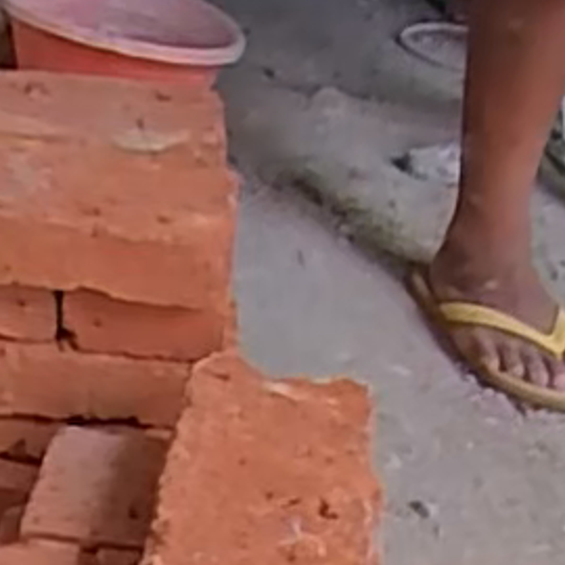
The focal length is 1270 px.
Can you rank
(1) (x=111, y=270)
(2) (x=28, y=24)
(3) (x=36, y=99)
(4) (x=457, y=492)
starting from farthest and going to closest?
(2) (x=28, y=24), (4) (x=457, y=492), (3) (x=36, y=99), (1) (x=111, y=270)

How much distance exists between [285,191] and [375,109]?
20.2cm

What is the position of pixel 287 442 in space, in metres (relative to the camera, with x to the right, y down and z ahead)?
(0.003, 0.078, 0.621)

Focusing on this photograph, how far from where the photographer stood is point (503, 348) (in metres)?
1.037

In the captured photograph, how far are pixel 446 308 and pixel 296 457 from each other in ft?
1.579

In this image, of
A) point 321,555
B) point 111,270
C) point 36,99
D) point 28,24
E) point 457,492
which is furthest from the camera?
point 28,24

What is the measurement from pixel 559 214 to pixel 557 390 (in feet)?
1.041

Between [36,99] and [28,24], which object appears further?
[28,24]

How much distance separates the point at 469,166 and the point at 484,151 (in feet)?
0.074

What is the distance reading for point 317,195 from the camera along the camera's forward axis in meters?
1.278

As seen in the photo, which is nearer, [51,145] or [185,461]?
[185,461]

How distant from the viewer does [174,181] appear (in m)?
0.754

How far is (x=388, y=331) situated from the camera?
107.4cm

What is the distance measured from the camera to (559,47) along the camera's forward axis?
3.177 feet

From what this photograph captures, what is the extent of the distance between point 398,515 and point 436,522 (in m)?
0.027

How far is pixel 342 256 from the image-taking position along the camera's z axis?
1.201m

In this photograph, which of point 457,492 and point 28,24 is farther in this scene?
point 28,24

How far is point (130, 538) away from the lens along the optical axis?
62.9 cm

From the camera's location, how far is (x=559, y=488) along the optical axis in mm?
941

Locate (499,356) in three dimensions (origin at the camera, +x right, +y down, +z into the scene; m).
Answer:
(0.175, 0.061, 1.036)

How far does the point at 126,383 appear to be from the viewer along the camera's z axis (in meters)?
0.769

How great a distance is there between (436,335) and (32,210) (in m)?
0.457

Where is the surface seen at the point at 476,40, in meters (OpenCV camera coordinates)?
(0.147, -0.183, 1.000)
